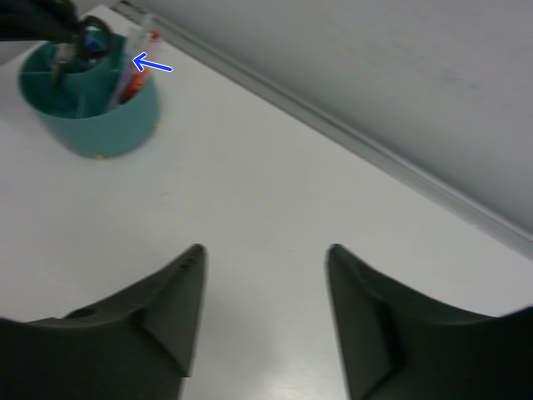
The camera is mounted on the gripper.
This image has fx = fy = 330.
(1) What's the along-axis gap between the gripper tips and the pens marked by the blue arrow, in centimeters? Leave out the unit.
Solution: 28.4
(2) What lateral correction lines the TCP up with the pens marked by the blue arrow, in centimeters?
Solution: left: 14.9
